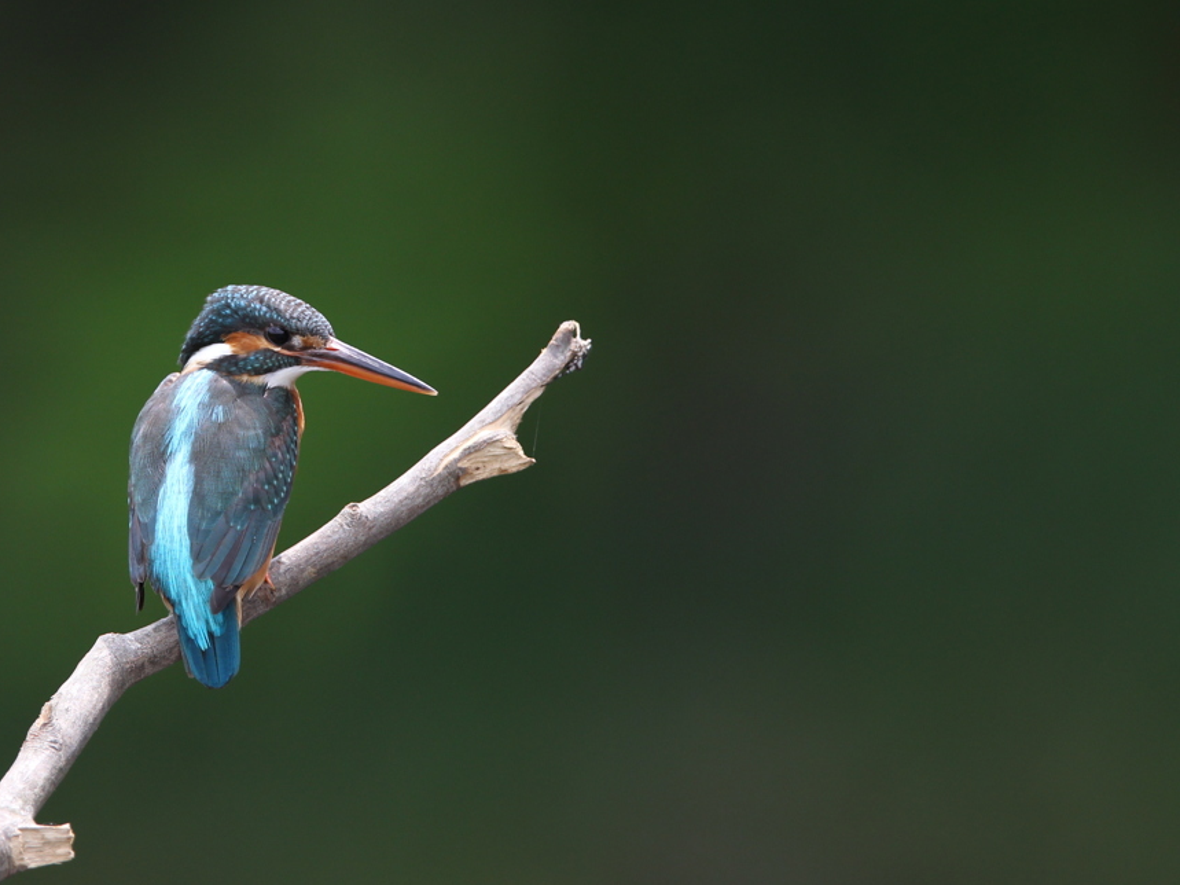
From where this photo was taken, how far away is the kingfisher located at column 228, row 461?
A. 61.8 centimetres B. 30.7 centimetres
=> A. 61.8 centimetres
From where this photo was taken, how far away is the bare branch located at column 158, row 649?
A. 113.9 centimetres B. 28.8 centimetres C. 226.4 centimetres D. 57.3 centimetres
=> D. 57.3 centimetres
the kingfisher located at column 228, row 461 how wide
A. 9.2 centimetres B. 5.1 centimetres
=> B. 5.1 centimetres
